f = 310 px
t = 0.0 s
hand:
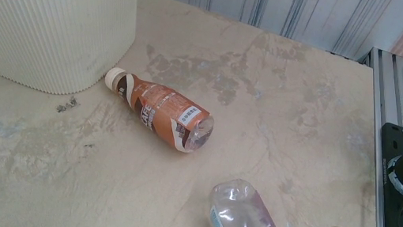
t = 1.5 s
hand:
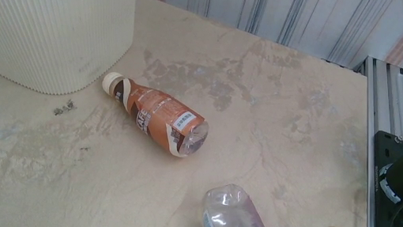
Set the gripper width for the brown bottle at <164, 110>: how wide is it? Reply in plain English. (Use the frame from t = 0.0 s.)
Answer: About 0.055 m across.
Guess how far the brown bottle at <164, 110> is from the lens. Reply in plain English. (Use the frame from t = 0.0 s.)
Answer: About 0.366 m.
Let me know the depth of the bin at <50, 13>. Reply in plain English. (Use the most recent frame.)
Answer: The bin at <50, 13> sits about 0.313 m away.
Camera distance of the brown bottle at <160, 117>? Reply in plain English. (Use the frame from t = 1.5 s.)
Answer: Around 0.371 m.
